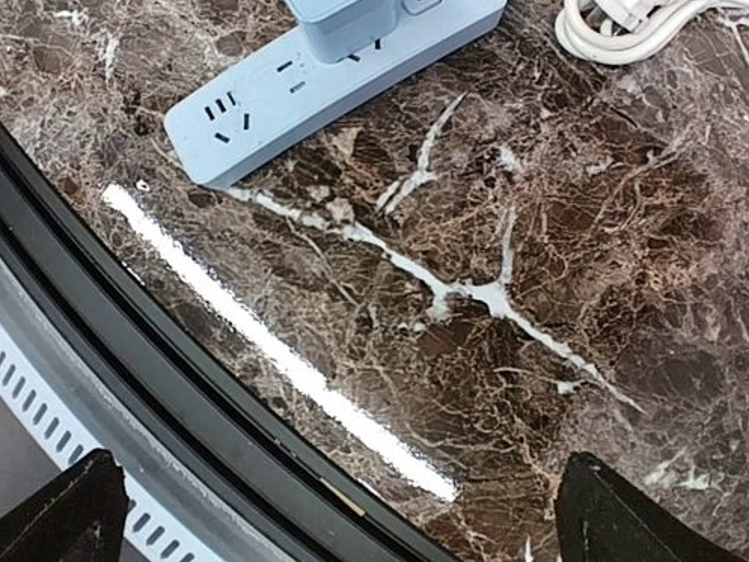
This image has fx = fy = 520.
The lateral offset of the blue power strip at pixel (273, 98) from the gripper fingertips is 3 centimeters left.
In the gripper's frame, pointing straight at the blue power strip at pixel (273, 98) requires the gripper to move up.
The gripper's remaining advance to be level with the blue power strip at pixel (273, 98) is 17 centimeters.
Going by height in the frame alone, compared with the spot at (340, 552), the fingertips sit higher.
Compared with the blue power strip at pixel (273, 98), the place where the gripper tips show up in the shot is lower.
